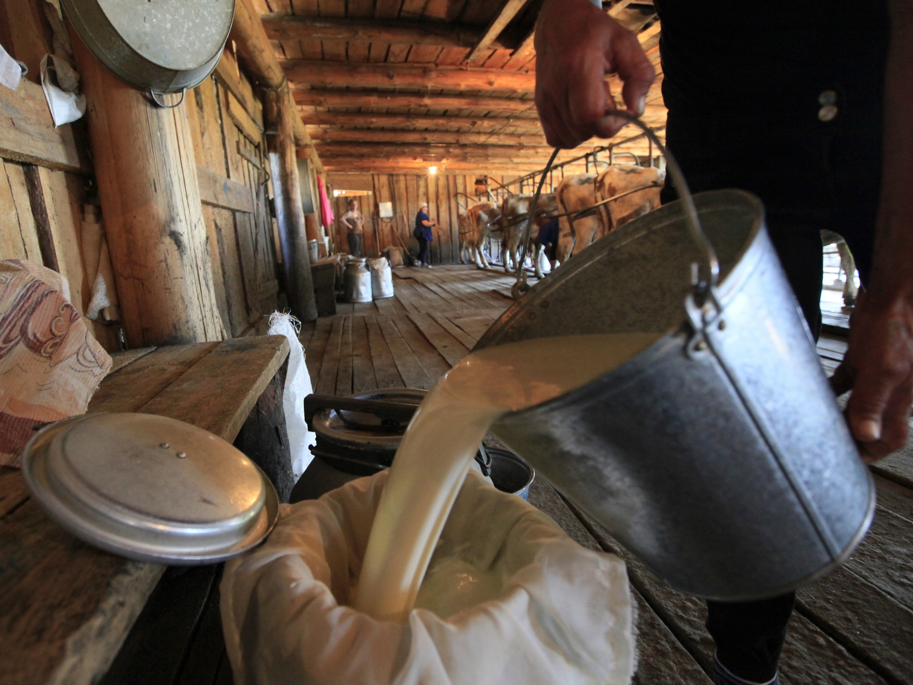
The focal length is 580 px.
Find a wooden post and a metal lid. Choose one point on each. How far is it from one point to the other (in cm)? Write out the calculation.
Wooden post: at (150, 211), depth ≈ 113.2 cm
Metal lid: at (150, 487), depth ≈ 49.9 cm
Gap in the image plane ≈ 46.0 cm
Depth gap = 113.2 − 49.9 = 63.3 cm
Straight-line distance = √(gap in the image plane² + depth gap²) = √(46.0² + 63.3²) = 78.2 cm
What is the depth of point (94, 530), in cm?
45.9
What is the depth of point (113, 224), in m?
1.144
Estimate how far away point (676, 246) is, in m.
0.557
